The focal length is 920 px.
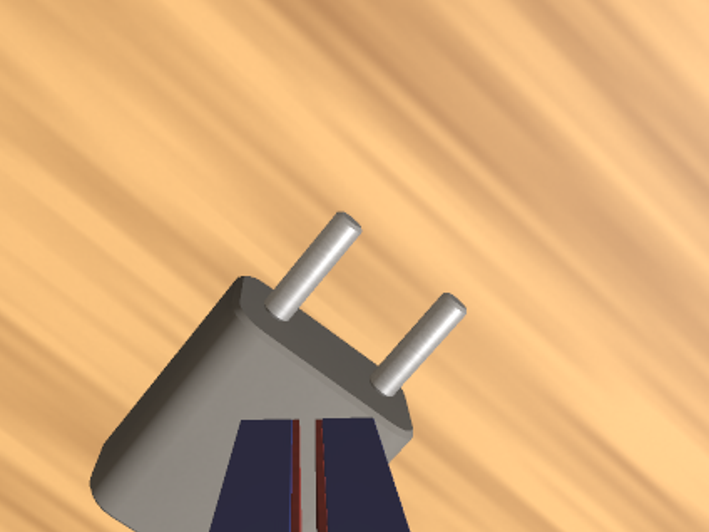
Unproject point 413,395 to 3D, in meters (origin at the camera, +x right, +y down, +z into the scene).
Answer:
(0.009, 0.020, 0.144)

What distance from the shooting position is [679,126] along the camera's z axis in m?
0.133

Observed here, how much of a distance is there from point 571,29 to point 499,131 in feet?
0.054

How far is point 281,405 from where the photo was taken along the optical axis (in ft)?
0.397

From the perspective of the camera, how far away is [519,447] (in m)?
0.148

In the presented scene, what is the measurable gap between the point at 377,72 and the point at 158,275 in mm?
43

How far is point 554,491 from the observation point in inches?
5.93

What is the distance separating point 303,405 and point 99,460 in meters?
0.033

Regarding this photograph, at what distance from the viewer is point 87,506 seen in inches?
5.76

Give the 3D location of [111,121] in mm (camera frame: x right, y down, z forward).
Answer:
(-34, -20, 127)

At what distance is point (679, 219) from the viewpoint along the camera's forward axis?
0.449 ft

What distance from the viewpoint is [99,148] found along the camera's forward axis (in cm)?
12.8

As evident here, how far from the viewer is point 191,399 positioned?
0.120m

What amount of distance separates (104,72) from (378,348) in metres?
0.057

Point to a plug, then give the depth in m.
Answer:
(255, 380), 0.120 m
